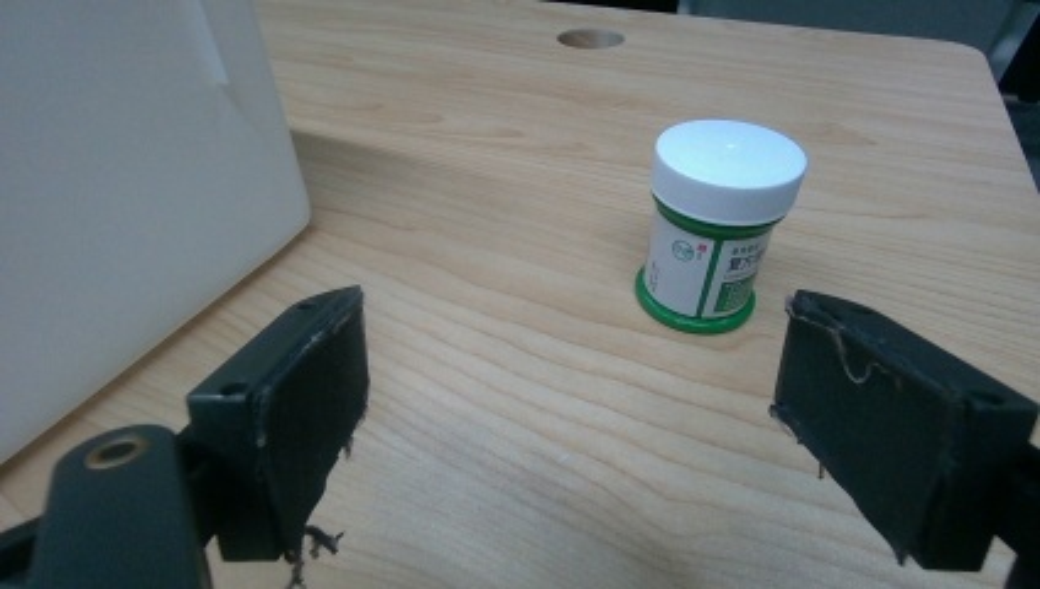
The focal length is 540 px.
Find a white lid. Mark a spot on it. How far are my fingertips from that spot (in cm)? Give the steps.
Where the fingertips would meet: pixel (561, 325), depth ≈ 11.2 cm
White lid: pixel (727, 163), depth ≈ 14.4 cm
Forward = object depth - fingertip depth = 14.4 - 11.2 = 3.2 cm
Right of the fingertips ≈ 4.7 cm
Down from the fingertips ≈ -4.2 cm
Distance = √(forward² + right² + down²) = √(3.2² + 4.7² + (-4.2)²) = 7.1 cm
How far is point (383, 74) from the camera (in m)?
0.348
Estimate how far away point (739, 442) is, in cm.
14.1
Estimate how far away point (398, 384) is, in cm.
15.8
